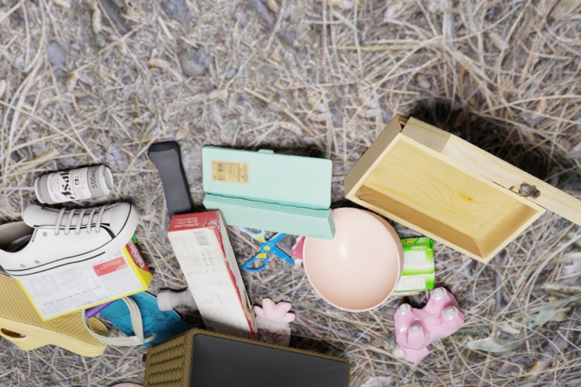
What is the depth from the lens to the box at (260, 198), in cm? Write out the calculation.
Opposite edges: (202, 181), (331, 199)
Actual span across the line of sight ≈ 18.0 cm
Apparent span = √((331 - 202)² + (199 - 181)²) = 130 px
Focal length ≈ 710 px
Depth = focal length × actual span / apparent span = 710 × 18.0 / 130 = 98.3 cm
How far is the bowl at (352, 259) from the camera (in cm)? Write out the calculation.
Opposite edges: (352, 207), (352, 312)
Actual span across the line of sight ≈ 15.2 cm
Apparent span = 312 - 207 = 105 px
Depth = focal length × actual span / apparent span = 710 × 15.2 / 105 = 102.8 cm
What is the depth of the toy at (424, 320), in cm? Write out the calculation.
Opposite edges: (393, 352), (456, 300)
Actual span across the line of sight ≈ 13.4 cm
Apparent span = √((456 - 393)² + (352 - 300)²) = 82 px
Depth = focal length × actual span / apparent span = 710 × 13.4 / 82 = 116.0 cm
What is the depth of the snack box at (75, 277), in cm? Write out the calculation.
Opposite edges: (29, 298), (144, 261)
Actual span across the line of sight ≈ 19.2 cm
Apparent span = √((144 - 29)² + (298 - 261)²) = 121 px
Depth = focal length × actual span / apparent span = 710 × 19.2 / 121 = 112.7 cm
